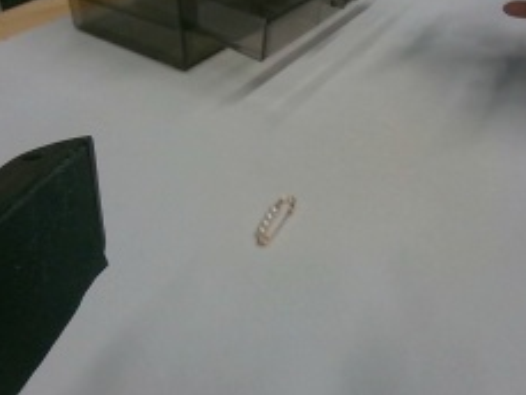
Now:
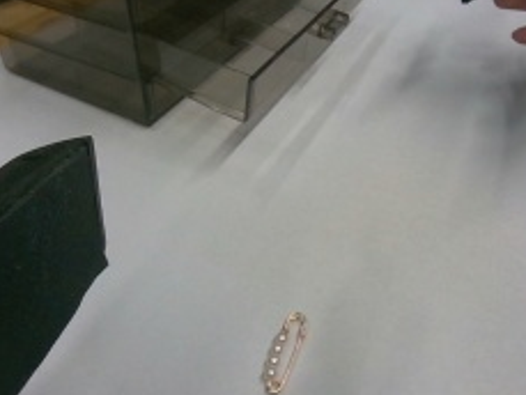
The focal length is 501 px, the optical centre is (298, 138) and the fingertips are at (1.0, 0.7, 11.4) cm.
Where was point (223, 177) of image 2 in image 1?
[243, 108]
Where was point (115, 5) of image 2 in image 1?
out of view
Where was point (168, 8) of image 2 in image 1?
out of view
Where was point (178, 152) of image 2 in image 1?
[207, 90]
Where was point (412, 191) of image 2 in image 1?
[401, 128]
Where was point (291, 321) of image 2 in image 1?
[283, 201]
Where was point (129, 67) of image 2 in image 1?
[172, 18]
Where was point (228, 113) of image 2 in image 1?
[250, 55]
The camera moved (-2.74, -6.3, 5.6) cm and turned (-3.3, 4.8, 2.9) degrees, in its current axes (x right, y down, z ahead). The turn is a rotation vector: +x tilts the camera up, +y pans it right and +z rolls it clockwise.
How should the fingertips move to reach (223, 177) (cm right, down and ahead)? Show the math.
Match in image 1: (243, 108)
Lens distortion: small
Corrected for the turn = (243, 108) rotated by (3.3, -4.8, -2.9) degrees = (197, 82)
Shift in y = 82 − 177 = -95 px
Pixels from centre = 82 − 138 = -56 px
Depth = (focal length × move down − pixels from centre × move ahead) ÷ shift = (501 × (-6.3) − (-56) × 5.6) ÷ (-95) = (-3156.3 − (-313.6)) ÷ (-95) = -2842.7 ÷ (-95) = 29.9 cm
Right of the camera = (x − centre x) × depth ÷ focal length = (223 − 298) × 29.9 ÷ 501 = -4.5 cm
Down from the camera = (y − centre y) × depth ÷ focal length = (177 − 138) × 29.9 ÷ 501 = 2.3 cm
From the fingertips = (right, down, depth) − fingertips = (-4.5, 2.3, 29.9) − (1.0, 0.7, 11.4) = (-5.5, 1.6, 18.5) cm
Between the fingers? no
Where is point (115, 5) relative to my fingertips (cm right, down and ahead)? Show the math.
Match in image 1: out of view, so can't triangulate
Estimated depth ≈ 28.1 cm
Right of the camera = (x − centre x) × depth ÷ focal length = (115 − 298) × 28.1 ÷ 501 = -10.3 cm
Down from the camera = (y − centre y) × depth ÷ focal length = (5 − 138) × 28.1 ÷ 501 = -7.5 cm
From the fingertips = (right, down, depth) − fingertips = (-10.3, -7.5, 28.1) − (1.0, 0.7, 11.4) = (-11.3, -8.2, 16.7) cm
Between the fingers? no
